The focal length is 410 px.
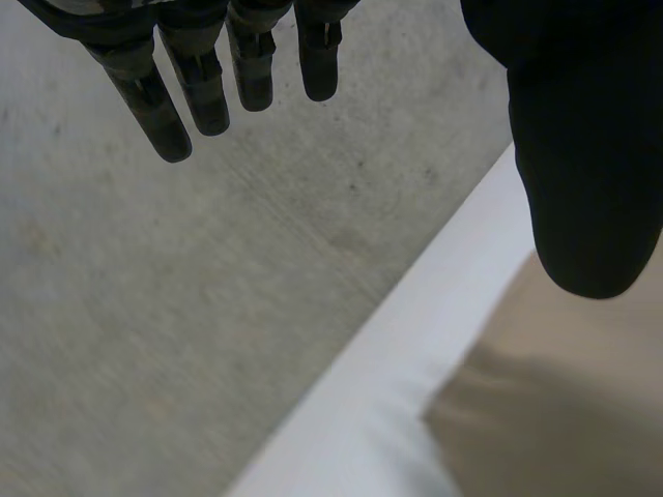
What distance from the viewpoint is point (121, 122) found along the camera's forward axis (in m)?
0.544

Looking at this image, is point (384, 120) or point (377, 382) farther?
point (384, 120)

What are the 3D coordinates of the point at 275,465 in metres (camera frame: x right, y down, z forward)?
(-0.073, 0.271, 0.513)

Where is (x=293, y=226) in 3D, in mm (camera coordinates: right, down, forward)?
(-56, -37, 591)

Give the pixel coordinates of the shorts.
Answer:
[565,393]

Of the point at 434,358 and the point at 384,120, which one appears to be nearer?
the point at 434,358

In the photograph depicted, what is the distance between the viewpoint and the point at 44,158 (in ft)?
1.689

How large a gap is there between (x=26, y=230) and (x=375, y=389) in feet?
1.541

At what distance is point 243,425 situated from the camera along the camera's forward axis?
54.5 cm

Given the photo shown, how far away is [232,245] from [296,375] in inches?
7.96

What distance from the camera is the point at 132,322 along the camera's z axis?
52.3cm

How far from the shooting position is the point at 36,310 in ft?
1.631

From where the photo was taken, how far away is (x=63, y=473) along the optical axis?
1.598 feet

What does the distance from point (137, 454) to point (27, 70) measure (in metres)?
0.510

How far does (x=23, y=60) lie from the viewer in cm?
51.9

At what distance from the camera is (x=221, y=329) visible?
550 mm

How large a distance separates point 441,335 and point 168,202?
1.283 feet
